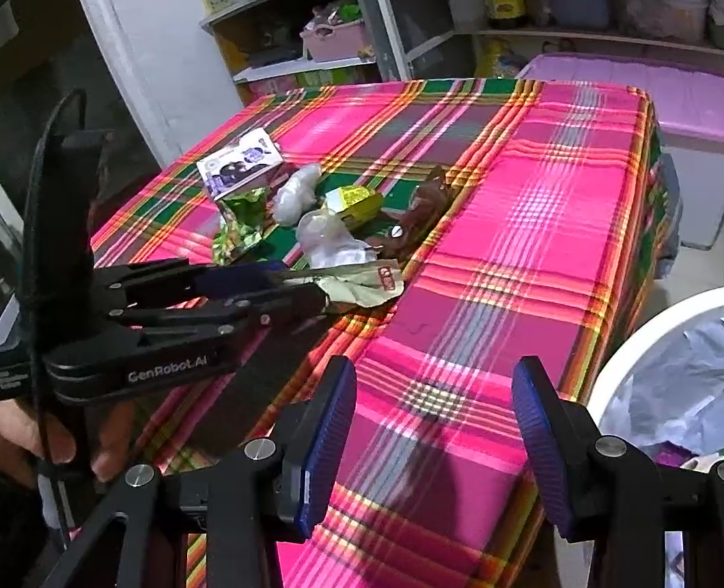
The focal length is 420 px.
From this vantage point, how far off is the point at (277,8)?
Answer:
Roughly 1152 mm.
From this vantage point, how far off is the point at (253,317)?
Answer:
Roughly 192 mm.
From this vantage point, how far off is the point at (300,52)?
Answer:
Roughly 1177 mm.
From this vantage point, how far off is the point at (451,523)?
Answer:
Roughly 145 mm.
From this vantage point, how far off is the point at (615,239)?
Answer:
Roughly 208 mm.
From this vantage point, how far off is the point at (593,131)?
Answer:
Roughly 285 mm.
